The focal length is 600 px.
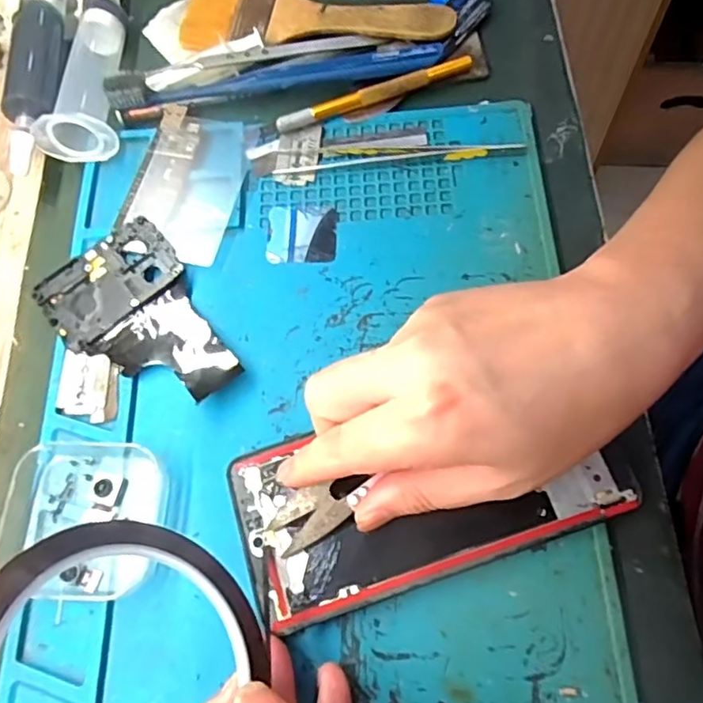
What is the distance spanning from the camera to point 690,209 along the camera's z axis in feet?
0.78

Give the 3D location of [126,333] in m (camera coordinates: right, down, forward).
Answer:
(-0.109, -0.009, 0.296)

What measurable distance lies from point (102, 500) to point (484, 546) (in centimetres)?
16.3

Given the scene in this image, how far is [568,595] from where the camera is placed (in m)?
0.24

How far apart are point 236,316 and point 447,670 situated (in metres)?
0.18

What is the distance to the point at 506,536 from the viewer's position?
0.24 meters

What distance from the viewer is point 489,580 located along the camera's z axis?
0.795ft

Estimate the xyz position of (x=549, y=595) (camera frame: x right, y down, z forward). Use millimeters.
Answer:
(80, 99, 238)

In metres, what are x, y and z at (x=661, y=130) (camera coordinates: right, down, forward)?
(0.584, -0.417, 1.093)

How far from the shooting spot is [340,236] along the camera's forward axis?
12.23 inches

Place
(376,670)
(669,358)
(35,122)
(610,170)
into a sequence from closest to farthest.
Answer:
(669,358) → (376,670) → (35,122) → (610,170)

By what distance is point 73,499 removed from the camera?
0.27 meters

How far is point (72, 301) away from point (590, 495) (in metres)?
0.26

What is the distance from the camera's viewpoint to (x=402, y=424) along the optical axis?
19.6 centimetres

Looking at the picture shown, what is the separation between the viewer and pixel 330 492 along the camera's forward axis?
24.4 cm

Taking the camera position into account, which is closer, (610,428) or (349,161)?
(610,428)

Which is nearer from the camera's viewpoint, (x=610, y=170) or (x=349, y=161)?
(x=349, y=161)

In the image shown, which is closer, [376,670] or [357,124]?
[376,670]

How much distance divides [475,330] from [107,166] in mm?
245

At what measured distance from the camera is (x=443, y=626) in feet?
0.78

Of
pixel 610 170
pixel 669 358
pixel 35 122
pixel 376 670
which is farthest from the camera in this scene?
pixel 610 170

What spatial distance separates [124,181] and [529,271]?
0.742 feet

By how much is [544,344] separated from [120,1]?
360mm
